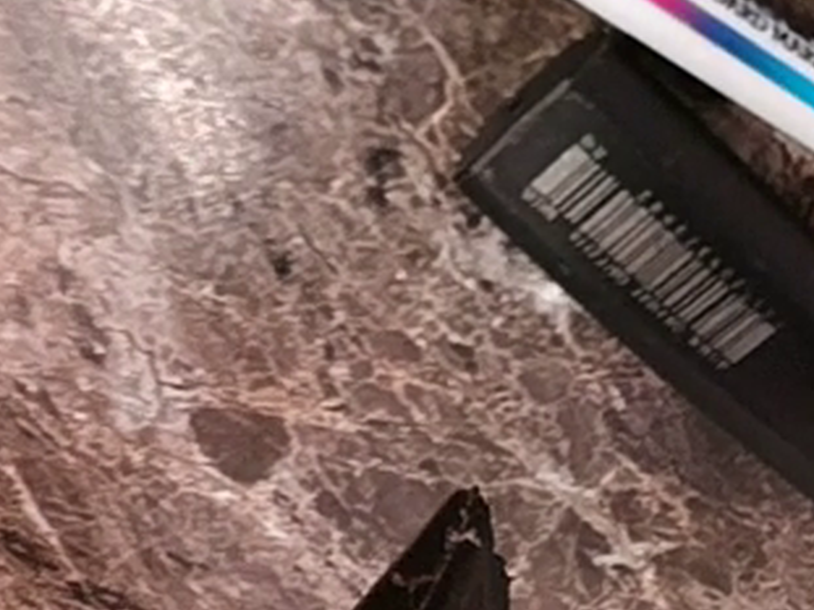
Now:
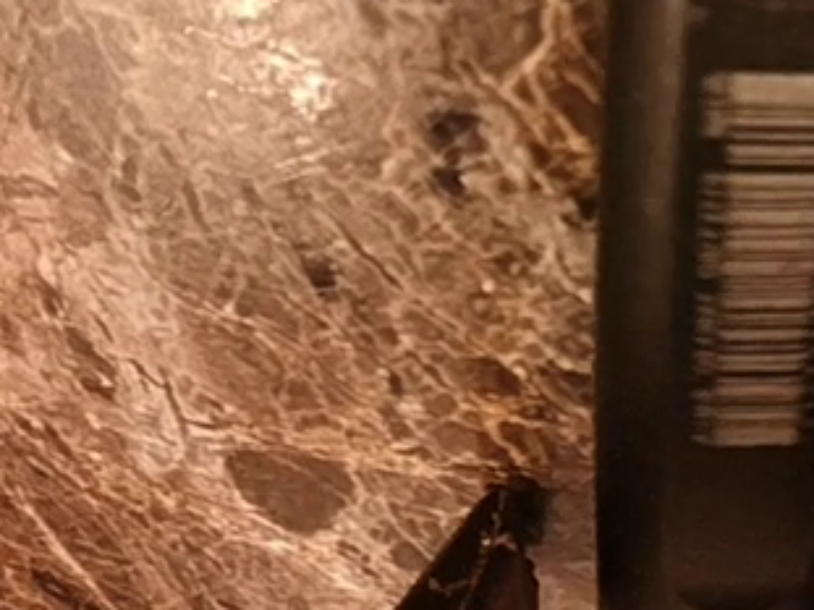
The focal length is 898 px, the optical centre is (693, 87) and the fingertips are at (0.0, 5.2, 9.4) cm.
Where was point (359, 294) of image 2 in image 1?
[308, 279]
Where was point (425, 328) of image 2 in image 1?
[353, 307]
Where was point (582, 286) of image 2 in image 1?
[467, 277]
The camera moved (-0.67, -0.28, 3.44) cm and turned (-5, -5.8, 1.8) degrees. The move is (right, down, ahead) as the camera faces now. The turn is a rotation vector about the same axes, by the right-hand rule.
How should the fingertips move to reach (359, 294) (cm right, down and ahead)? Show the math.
In image 1: (308, 279)
Lens distortion: too large to triangulate
Depth ≈ 7.8 cm
Right of the camera ≈ -3.1 cm
Down from the camera ≈ 1.9 cm
Offset = (right, down, depth) − fingertips = (-3.1, 1.9, 7.8) − (0.0, 5.2, 9.4) = (-3.1, -3.3, -1.6) cm
Is that point where the fingertips would close? no
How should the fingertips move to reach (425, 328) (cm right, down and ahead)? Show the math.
In image 1: (353, 307)
Lens distortion: too large to triangulate
Depth ≈ 8.0 cm
Right of the camera ≈ -2.5 cm
Down from the camera ≈ 2.3 cm
Offset = (right, down, depth) − fingertips = (-2.5, 2.3, 8.0) − (0.0, 5.2, 9.4) = (-2.5, -2.9, -1.4) cm
Is that point where the fingertips would close? no
